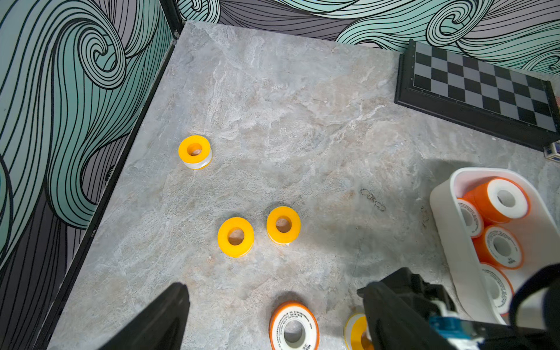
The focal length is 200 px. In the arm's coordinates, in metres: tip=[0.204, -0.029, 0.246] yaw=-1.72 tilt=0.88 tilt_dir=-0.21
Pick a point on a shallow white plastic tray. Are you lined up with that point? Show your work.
Shallow white plastic tray: pixel (451, 230)
Spot straight below the gripper: (267, 274)
Offset right in the picture ~ 0.319 m
Offset up in the picture ~ 0.063 m
Picture right, in the arm's axes = (cos(yaw), sin(yaw)) = (cos(-1.72), sin(-1.72)) = (-0.149, -0.989)
Picture up, in the arm's axes = (-sin(yaw), cos(yaw)) = (0.989, -0.149)
Move = offset right * picture right + offset up * picture up = 0.319 * (-0.149, -0.989) + 0.063 * (0.989, -0.149) = (0.015, -0.325) m
New position = tip + move = (0.204, -0.029) + (0.015, -0.325) = (0.219, -0.354) m
Distance to move = sqrt(0.015**2 + (-0.325)**2) = 0.325 m
Lined up (within 0.02 m)? 0.325 >= 0.02, so no
